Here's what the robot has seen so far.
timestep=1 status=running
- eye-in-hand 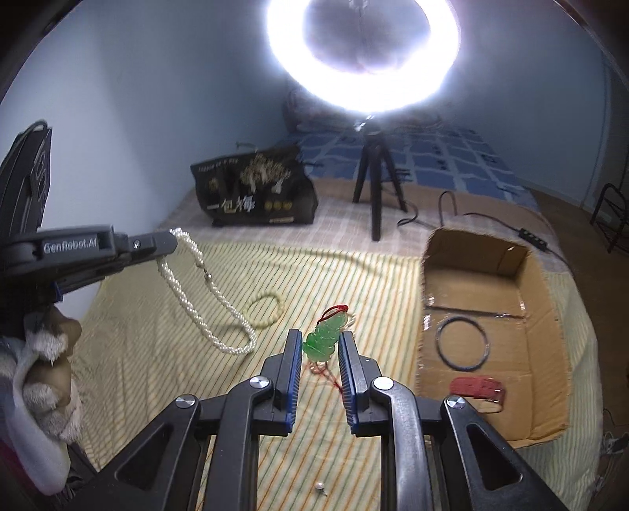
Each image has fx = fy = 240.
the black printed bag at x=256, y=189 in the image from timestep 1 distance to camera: 0.413 m.
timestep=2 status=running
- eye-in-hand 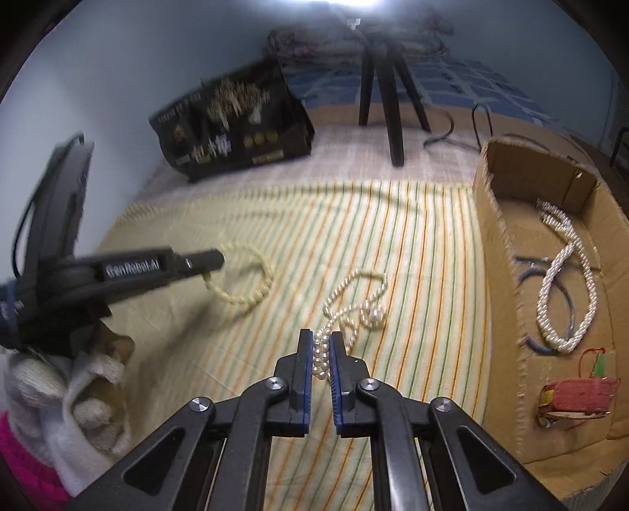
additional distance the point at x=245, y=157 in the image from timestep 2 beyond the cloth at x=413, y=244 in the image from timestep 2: 0.121 m.
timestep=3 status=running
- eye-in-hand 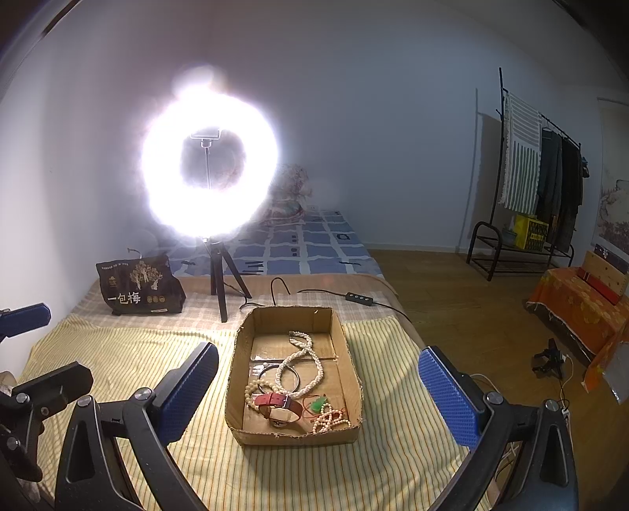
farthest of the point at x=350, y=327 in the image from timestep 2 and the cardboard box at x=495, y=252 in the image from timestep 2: The point at x=350, y=327 in the image from timestep 2.
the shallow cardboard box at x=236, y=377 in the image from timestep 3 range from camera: 0.318 m.
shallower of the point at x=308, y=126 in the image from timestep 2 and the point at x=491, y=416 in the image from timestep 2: The point at x=491, y=416 in the image from timestep 2.
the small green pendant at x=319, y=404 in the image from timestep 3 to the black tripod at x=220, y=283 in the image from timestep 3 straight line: 0.337 m.
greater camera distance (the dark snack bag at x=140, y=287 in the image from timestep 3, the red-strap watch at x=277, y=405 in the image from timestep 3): The dark snack bag.
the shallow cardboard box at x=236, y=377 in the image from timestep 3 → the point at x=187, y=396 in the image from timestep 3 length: 0.272 m.
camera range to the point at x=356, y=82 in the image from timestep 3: 1.302 m.
